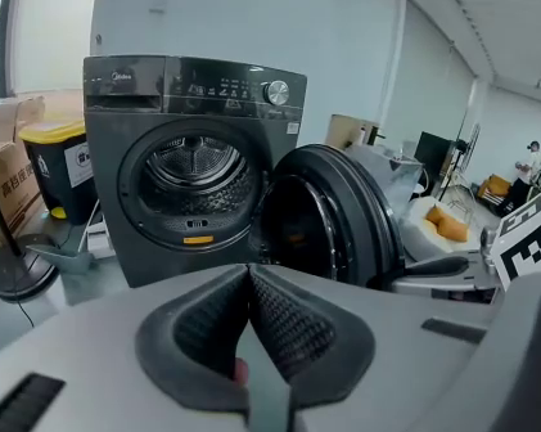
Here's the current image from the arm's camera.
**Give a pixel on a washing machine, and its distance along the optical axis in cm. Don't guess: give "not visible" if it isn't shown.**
(192, 172), 56.8 centimetres

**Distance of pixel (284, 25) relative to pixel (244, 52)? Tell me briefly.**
About 35.6 centimetres apart.

